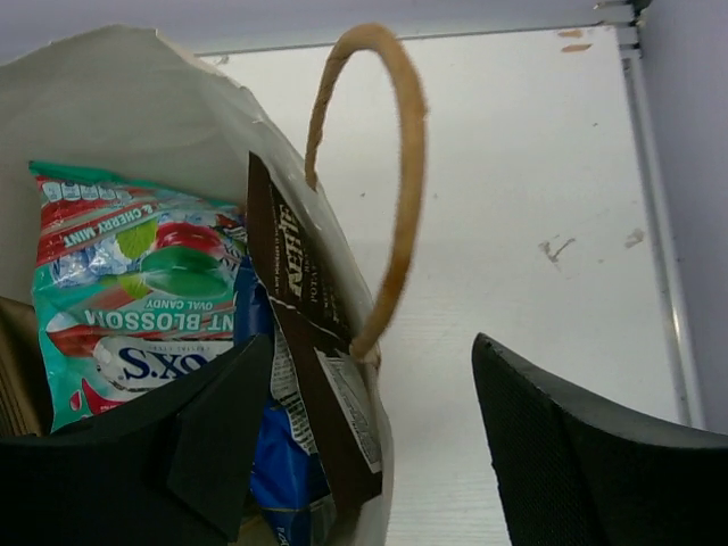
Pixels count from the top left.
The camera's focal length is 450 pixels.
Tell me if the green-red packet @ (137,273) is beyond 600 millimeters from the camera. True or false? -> False.
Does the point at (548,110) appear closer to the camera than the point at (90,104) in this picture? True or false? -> False.
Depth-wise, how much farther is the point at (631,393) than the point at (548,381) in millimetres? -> ~315 millimeters.
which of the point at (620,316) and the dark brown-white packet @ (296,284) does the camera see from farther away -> The point at (620,316).
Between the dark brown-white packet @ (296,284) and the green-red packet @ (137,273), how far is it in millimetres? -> ~92 millimeters.
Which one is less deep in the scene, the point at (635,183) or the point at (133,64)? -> The point at (133,64).
